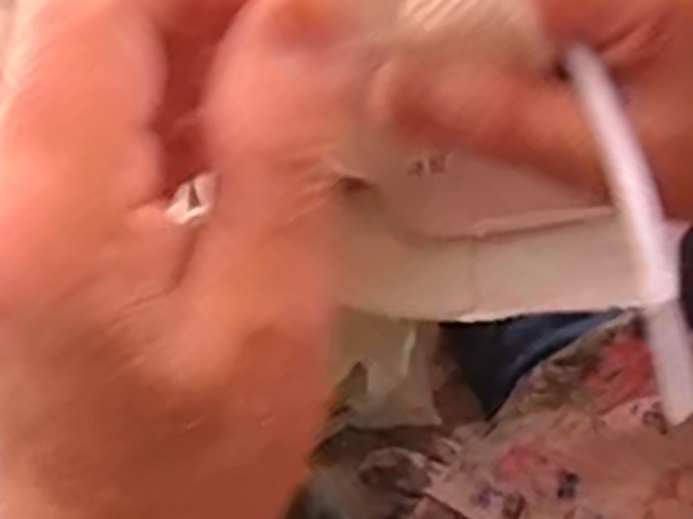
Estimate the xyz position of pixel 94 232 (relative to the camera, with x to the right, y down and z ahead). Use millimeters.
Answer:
(-35, -4, 145)

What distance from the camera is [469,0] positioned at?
0.210m

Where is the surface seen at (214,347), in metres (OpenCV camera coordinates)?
(-0.020, 0.013, 0.157)

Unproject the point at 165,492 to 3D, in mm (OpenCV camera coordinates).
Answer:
(-27, 33, 157)

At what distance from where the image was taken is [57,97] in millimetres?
143

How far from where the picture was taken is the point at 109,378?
0.488 ft

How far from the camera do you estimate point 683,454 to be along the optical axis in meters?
0.342

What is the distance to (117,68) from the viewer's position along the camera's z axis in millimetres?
148

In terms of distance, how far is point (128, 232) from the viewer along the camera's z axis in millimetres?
148

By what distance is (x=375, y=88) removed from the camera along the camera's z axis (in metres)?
0.224

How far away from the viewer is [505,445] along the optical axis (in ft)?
1.440

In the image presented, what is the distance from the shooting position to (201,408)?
0.158m

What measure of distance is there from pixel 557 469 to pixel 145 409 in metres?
0.270
